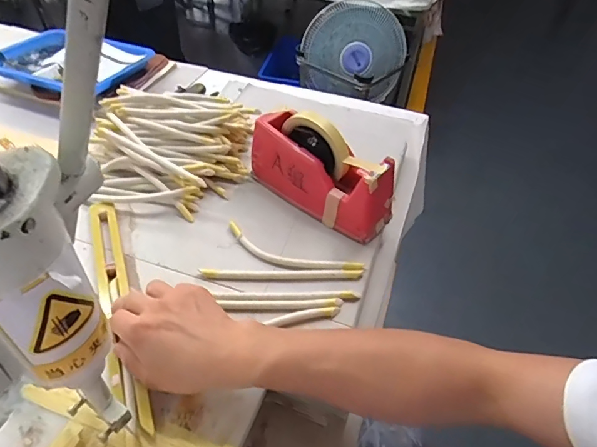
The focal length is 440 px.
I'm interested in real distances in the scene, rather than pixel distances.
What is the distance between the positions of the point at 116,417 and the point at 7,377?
0.122 meters

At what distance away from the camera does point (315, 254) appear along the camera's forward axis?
551mm

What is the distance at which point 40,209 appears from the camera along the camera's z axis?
206mm

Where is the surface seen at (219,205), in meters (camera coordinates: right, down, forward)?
(-0.106, -0.025, 0.588)

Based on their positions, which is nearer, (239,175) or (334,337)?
(334,337)

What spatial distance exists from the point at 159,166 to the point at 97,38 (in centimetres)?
37.0

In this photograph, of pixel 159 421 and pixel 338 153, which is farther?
pixel 338 153

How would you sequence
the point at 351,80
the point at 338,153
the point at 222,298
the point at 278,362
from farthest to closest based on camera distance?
the point at 351,80
the point at 338,153
the point at 222,298
the point at 278,362

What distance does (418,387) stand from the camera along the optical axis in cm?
38.2

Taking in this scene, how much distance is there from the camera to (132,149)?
58.8cm

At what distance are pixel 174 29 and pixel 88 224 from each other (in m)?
1.679

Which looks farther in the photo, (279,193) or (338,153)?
(279,193)

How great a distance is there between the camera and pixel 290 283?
0.499 metres

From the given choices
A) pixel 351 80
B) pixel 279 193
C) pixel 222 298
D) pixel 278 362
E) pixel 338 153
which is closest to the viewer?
pixel 278 362

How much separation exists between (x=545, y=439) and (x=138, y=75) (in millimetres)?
903

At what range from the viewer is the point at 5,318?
222mm

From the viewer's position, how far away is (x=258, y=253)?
0.528 metres

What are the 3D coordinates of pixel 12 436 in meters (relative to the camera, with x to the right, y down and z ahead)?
(-0.244, 0.182, 0.382)

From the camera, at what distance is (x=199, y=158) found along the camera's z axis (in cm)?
60.5

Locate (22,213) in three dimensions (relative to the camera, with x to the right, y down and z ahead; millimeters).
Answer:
(-123, -5, 197)

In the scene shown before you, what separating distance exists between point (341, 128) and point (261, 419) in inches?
19.82

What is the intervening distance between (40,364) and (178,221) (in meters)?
0.322

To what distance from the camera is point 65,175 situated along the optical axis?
29.4cm
